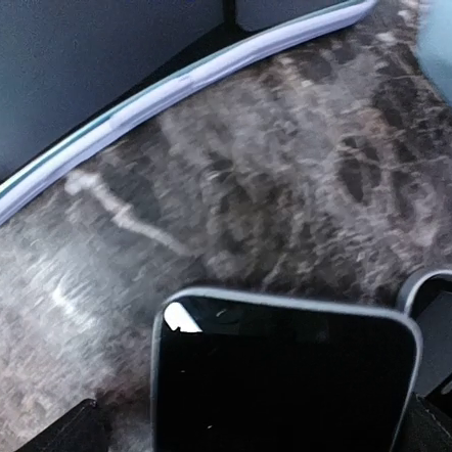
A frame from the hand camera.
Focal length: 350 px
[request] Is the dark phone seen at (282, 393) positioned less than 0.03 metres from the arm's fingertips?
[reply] Yep.
